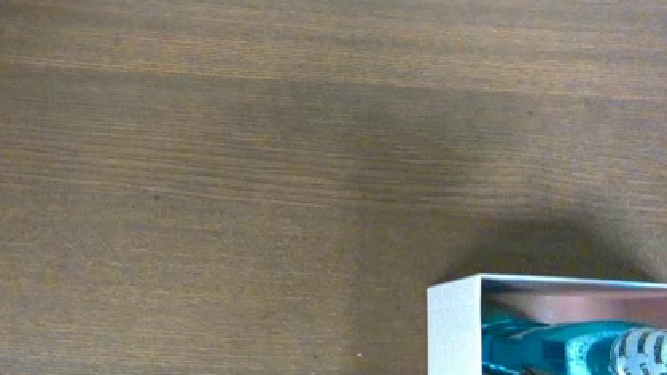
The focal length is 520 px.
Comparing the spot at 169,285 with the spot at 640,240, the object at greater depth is the spot at 640,240.
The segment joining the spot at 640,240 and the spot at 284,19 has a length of 33 centimetres.
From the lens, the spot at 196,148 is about 41 centimetres away.
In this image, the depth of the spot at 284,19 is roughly 45 centimetres.
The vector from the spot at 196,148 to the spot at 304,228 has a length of 11 centimetres.
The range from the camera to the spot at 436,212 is 41 centimetres.
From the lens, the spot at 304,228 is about 40 centimetres away.
